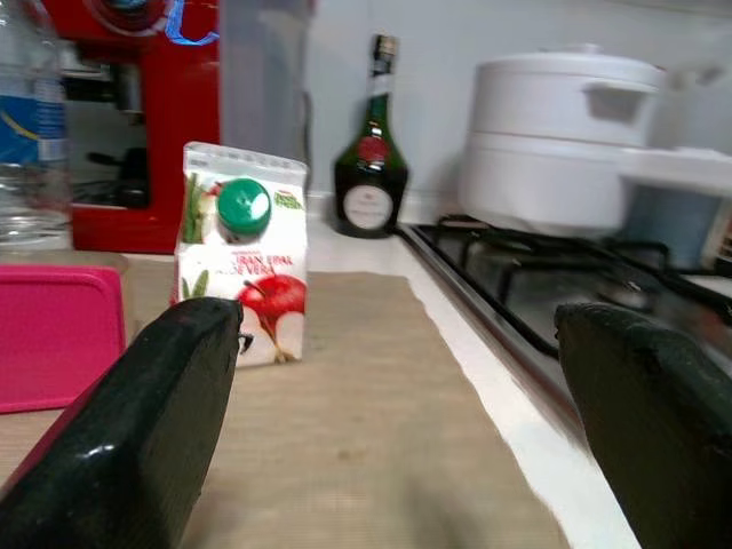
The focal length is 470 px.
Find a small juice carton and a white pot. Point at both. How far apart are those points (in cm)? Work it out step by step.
Small juice carton: pixel (243, 268), depth: about 23.9 cm
White pot: pixel (562, 132), depth: about 43.9 cm
Difference in the image plane: about 28.1 cm
Depth difference = 43.9 - 23.9 = 20.0 cm
Distance = sqrt(difference in the image plane^2 + depth difference^2) = sqrt(28.1^2 + 20.0^2) = 34.5 cm
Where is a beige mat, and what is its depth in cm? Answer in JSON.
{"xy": [355, 423], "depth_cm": 21.4}
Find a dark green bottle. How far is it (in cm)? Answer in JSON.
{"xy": [372, 156], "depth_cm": 56.0}
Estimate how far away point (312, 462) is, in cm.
18.7
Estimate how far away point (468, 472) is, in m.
0.190
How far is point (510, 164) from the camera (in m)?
0.467
